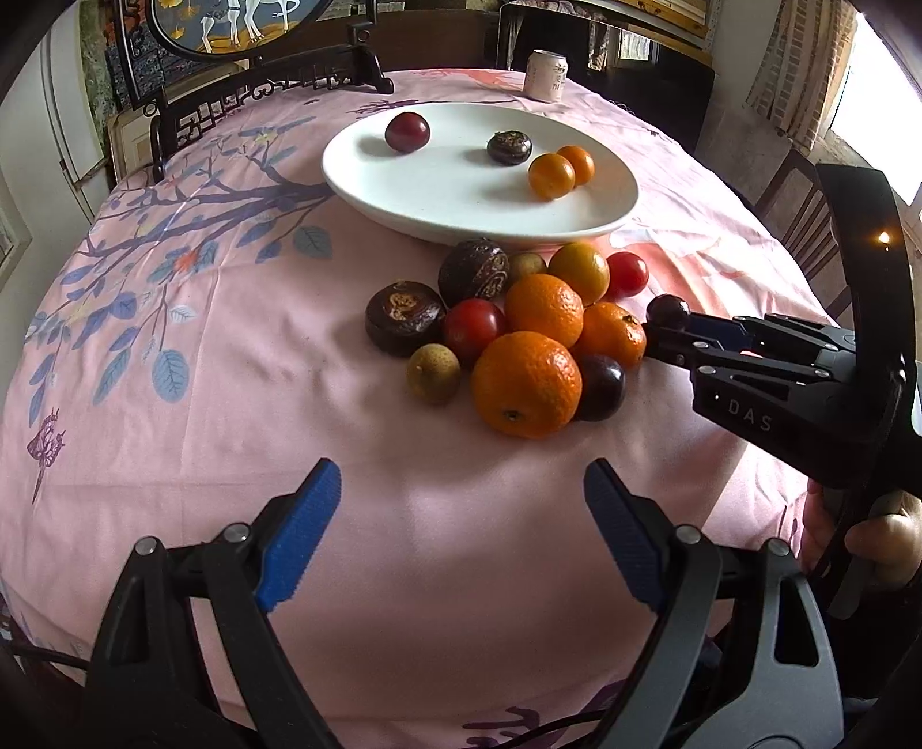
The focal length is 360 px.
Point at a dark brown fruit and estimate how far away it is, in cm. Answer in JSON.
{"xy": [404, 313], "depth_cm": 16.5}
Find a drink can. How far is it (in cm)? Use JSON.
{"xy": [545, 74], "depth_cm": 40.2}
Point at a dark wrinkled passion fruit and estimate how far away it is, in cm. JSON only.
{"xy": [510, 147], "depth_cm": 26.4}
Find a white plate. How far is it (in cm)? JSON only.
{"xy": [446, 193], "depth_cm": 24.6}
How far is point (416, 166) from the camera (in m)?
0.266
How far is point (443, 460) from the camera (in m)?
0.146
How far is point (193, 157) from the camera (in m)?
0.320
